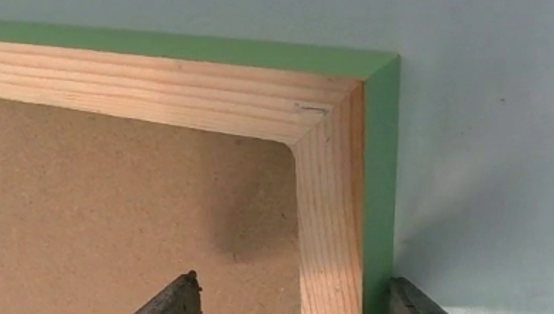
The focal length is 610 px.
- From this vantage point, how far off is point [424, 34]?
Options: 3.0 inches | 1.1 inches | 4.9 inches | 1.8 inches
- 4.9 inches
- Give the depth of point [243, 97] relative to the camera.
Options: 10.0 inches | 5.1 inches
- 5.1 inches
- For this image, determine the depth of point [215, 81].
Options: 2.7 inches | 5.2 inches
- 5.2 inches
